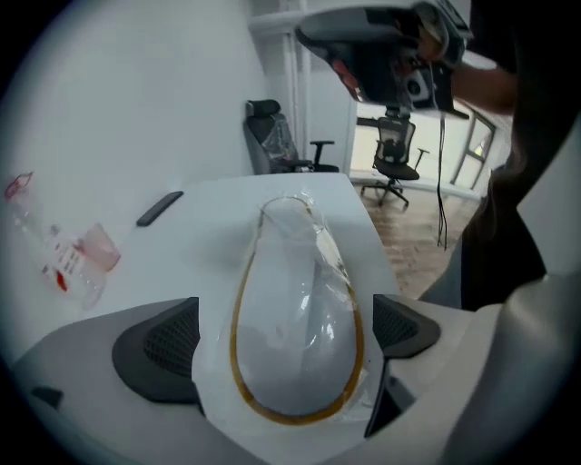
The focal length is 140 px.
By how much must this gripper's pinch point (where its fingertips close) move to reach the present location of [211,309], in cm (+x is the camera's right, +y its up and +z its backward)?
(-10.1, -3.6, -2.5)

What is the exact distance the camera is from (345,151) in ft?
5.62

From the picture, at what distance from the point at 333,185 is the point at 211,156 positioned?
0.66 metres

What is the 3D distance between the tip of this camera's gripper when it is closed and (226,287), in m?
0.10

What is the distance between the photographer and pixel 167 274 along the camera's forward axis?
0.564 ft

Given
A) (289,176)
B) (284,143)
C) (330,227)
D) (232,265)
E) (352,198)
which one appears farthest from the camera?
(284,143)

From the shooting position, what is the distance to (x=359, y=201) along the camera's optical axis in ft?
0.89

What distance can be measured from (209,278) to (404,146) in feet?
7.48

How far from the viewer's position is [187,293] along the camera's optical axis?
0.490ft

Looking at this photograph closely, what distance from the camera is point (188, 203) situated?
1.081ft

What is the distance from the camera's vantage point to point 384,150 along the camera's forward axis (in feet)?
4.64

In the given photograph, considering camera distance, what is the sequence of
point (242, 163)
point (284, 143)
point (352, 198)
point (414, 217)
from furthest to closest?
point (414, 217) > point (284, 143) > point (242, 163) > point (352, 198)

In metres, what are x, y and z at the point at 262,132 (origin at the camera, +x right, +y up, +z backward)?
(-0.235, 0.824, -0.960)

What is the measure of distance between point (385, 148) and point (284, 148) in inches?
52.51

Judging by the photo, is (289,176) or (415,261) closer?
(289,176)

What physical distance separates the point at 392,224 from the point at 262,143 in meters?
1.55

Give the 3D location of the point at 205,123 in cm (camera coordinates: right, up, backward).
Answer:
(-42.3, 54.2, -50.1)

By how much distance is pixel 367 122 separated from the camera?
1.60m

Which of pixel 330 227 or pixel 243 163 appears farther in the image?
pixel 243 163

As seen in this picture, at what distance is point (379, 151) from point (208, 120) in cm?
187.1

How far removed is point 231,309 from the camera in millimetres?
135

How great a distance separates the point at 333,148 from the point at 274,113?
38.63 inches

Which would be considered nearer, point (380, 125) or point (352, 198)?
point (352, 198)

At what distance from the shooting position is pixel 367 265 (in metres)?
0.17

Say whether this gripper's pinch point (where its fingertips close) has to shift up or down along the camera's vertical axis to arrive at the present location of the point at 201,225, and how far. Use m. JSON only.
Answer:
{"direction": "up", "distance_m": 0.069}

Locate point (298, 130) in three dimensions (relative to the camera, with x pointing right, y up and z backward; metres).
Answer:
(0.080, 1.247, -1.436)

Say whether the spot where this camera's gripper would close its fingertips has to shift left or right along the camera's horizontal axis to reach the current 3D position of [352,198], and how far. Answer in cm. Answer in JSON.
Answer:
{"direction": "right", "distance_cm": 12.5}
